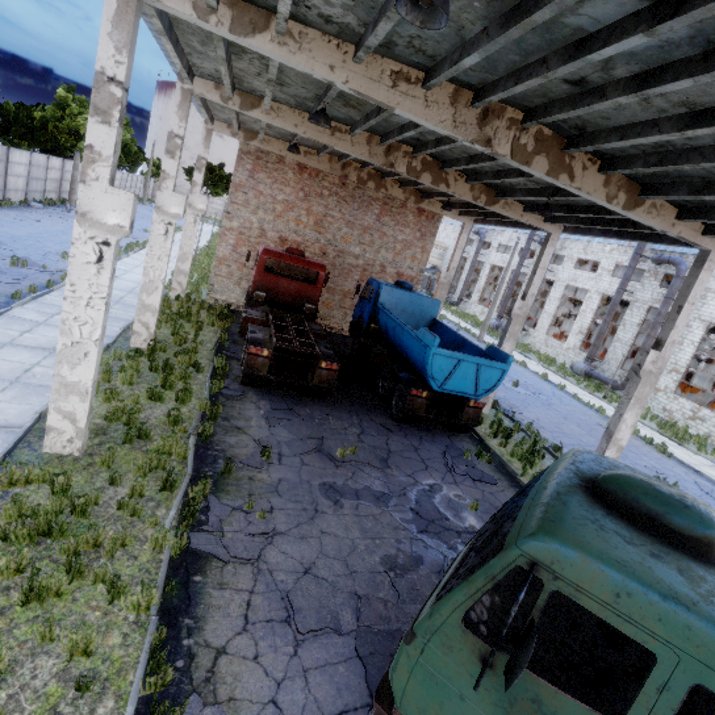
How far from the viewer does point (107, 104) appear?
20.8 feet

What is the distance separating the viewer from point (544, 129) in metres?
7.94

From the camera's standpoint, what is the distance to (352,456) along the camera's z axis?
10.8 meters

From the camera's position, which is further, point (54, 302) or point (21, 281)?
point (21, 281)

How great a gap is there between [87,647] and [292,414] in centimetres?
744

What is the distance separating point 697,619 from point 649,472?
56.3 feet

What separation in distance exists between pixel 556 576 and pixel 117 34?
335 inches

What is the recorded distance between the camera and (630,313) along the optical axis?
104 feet

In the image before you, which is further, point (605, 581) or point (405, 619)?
point (405, 619)

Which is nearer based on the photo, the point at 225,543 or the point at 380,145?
the point at 225,543

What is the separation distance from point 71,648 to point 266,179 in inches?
739

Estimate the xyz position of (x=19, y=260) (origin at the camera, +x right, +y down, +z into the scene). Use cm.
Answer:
(-1367, -394, 1753)

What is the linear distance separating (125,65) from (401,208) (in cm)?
1666

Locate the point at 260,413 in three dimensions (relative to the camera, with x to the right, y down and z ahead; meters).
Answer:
(-2.62, 1.52, 11.73)

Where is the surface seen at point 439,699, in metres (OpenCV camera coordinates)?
(0.72, 2.94, 3.68)

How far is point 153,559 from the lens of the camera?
6453 millimetres

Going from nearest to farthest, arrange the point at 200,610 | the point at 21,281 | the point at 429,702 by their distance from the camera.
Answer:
the point at 429,702
the point at 200,610
the point at 21,281

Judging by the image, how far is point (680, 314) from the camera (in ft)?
34.0

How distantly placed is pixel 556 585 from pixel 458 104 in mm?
7644

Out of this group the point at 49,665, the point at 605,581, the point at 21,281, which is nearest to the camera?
the point at 605,581

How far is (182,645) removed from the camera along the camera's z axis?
5.41 meters

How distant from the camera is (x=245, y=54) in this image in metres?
8.70

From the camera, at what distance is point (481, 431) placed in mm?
15373
